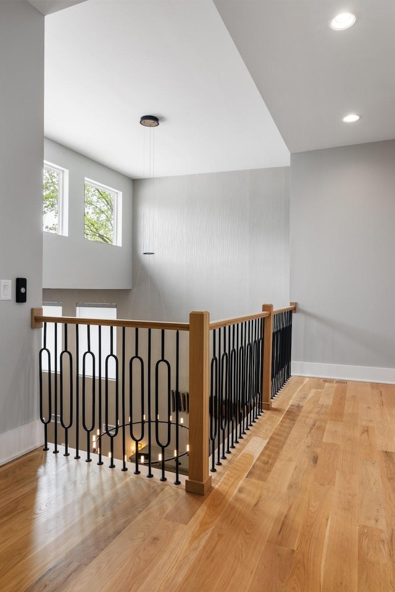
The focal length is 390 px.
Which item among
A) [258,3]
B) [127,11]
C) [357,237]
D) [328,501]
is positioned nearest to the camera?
[328,501]

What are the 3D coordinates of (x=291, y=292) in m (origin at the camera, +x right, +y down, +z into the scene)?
(1.14, -0.04, 4.69)

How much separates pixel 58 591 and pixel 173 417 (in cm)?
559

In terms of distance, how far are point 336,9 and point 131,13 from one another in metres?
1.43

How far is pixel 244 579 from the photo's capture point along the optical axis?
137 cm

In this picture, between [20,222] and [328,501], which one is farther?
[20,222]

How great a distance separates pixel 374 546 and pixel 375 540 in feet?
0.13

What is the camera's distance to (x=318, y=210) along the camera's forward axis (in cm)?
458

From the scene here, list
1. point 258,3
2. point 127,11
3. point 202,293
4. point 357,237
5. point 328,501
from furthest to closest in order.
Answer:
point 202,293 → point 357,237 → point 127,11 → point 258,3 → point 328,501

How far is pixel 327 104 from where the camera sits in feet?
11.3

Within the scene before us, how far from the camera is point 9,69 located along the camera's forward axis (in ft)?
7.27

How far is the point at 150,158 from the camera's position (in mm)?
5746

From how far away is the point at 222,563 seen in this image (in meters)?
1.44

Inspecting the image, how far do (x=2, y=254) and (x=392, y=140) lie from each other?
408 cm

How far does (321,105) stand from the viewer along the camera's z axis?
3.46 meters

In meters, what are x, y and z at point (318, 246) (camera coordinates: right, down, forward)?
(1.43, -0.58, 4.57)

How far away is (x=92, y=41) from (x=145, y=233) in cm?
389

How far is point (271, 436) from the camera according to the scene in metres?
2.71

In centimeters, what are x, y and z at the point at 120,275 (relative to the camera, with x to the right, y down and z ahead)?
(-134, -36, 669)

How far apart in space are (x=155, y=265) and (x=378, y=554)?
570cm

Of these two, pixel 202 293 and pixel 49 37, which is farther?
pixel 202 293

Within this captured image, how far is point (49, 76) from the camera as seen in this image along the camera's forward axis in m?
3.60

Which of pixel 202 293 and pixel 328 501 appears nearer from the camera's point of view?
pixel 328 501
